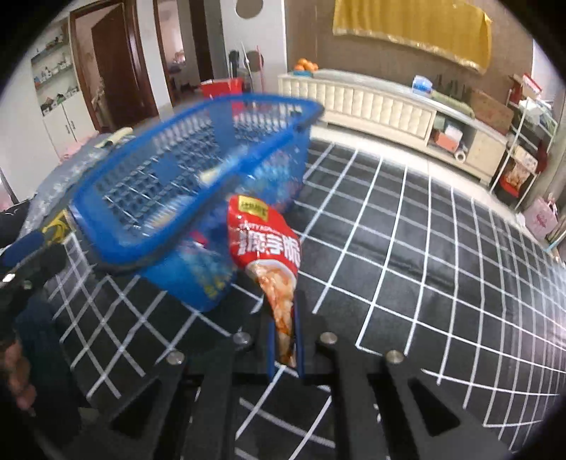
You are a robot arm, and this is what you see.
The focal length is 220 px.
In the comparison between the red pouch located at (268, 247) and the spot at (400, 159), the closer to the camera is the red pouch located at (268, 247).
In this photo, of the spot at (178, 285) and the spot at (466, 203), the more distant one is the spot at (466, 203).
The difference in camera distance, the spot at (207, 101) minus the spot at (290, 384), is 102mm.
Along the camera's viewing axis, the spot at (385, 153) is 1166mm out.
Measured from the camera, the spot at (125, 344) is 156mm away.
